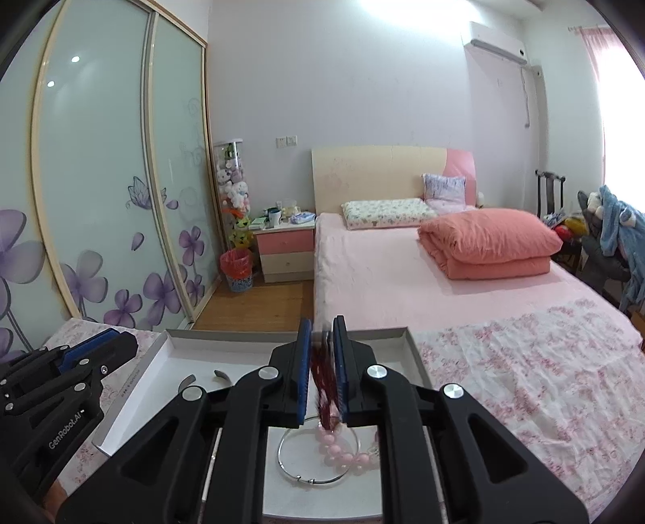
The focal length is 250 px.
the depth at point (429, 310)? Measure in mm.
Around 841 mm.
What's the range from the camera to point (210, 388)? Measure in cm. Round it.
Around 24 cm.
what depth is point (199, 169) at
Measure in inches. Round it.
Around 68 in.
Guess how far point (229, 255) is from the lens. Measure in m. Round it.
Around 1.91 m.
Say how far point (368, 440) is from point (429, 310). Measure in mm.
Around 752 mm.
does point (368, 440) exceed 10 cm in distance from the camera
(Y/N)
Y.
